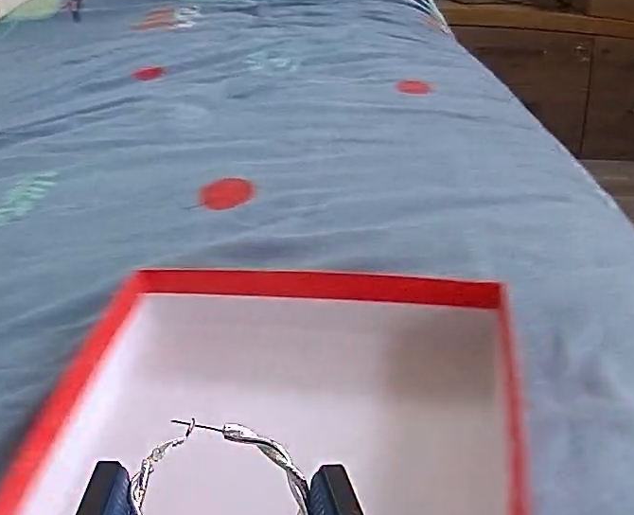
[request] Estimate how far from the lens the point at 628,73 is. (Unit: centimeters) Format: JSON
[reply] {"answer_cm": 140.9}
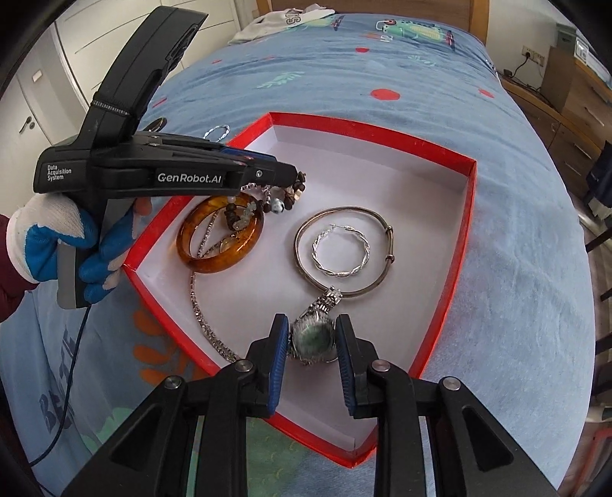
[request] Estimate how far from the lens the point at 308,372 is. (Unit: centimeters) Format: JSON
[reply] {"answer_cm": 12.0}
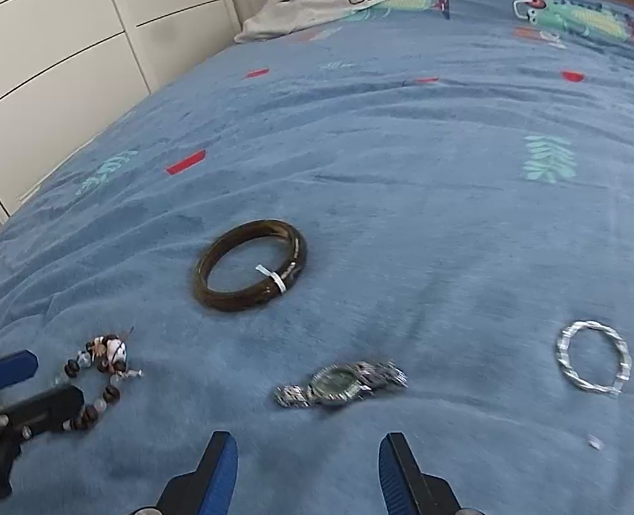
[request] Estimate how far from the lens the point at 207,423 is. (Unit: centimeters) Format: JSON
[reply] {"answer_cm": 17.4}
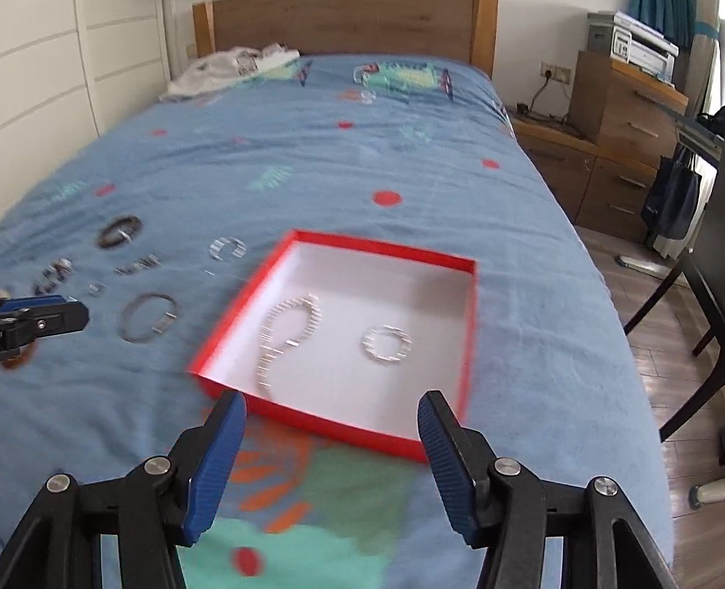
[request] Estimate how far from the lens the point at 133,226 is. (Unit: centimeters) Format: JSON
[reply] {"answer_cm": 44.8}
